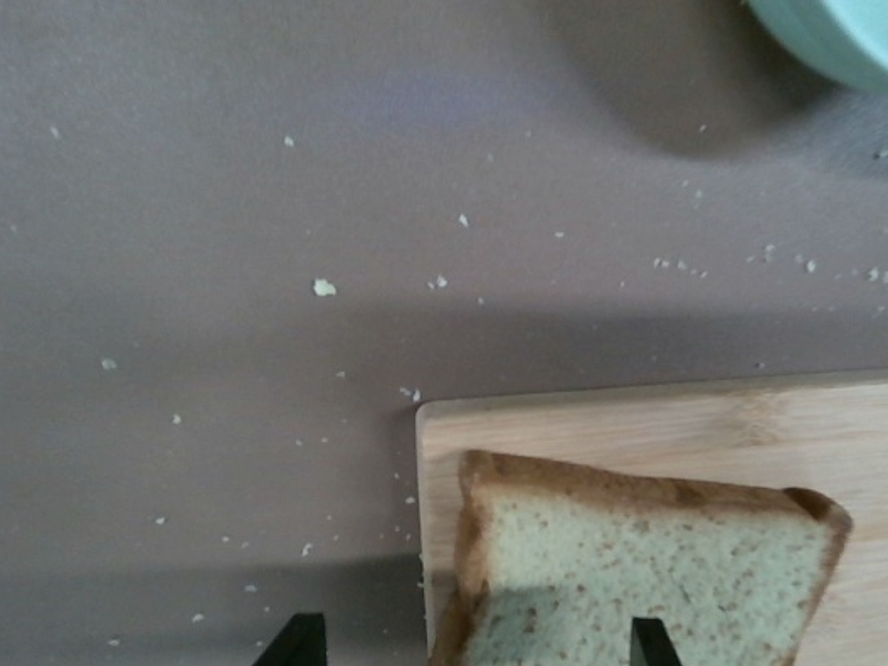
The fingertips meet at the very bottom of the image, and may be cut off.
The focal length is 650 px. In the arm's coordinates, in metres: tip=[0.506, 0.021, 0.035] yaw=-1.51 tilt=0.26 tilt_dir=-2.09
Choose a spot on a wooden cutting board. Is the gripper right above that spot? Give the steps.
Wooden cutting board: pixel (860, 438)
Going straight down, the gripper lands at: (478, 627)
Offset right in the image: about 0.124 m
Offset up in the image: about 0.037 m
Image right, in the arm's axes = (cos(yaw), sin(yaw)) = (cos(-1.51), sin(-1.51)) = (0.061, -0.998)
Image up, in the arm's axes = (-sin(yaw), cos(yaw)) = (0.998, 0.061)
Move = offset right * image right + offset up * image up = 0.124 * (0.061, -0.998) + 0.037 * (0.998, 0.061) = (0.044, -0.121) m
New position = tip + move = (0.506, 0.021) + (0.044, -0.121) = (0.550, -0.100) m
Distance to move = sqrt(0.044^2 + (-0.121)^2) = 0.129 m
Lined up (within 0.02 m)? 0.129 >= 0.02, so no
